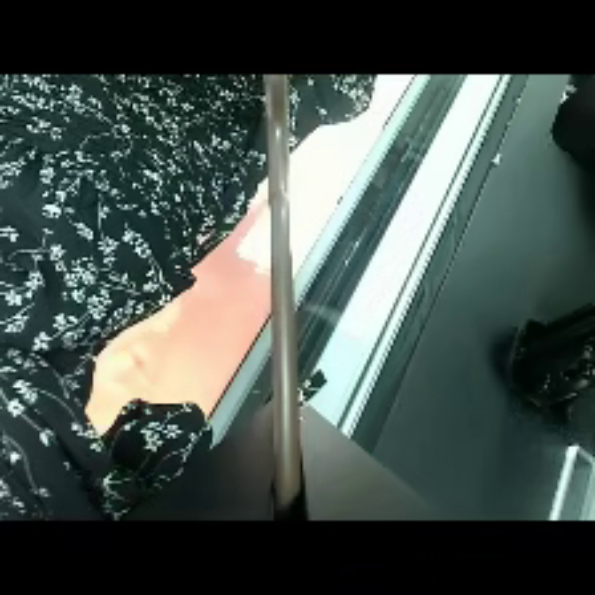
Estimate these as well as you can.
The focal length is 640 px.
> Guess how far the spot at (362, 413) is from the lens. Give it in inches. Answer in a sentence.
Seen from the camera, the spot at (362, 413) lies at a depth of 15.3 inches.
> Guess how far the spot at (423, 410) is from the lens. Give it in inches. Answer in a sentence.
Seen from the camera, the spot at (423, 410) lies at a depth of 15.3 inches.
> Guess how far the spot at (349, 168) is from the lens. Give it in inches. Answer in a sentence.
Seen from the camera, the spot at (349, 168) lies at a depth of 18.6 inches.
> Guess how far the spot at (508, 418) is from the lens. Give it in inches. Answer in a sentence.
Seen from the camera, the spot at (508, 418) lies at a depth of 16.1 inches.
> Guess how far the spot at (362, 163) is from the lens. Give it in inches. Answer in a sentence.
Seen from the camera, the spot at (362, 163) lies at a depth of 18.9 inches.
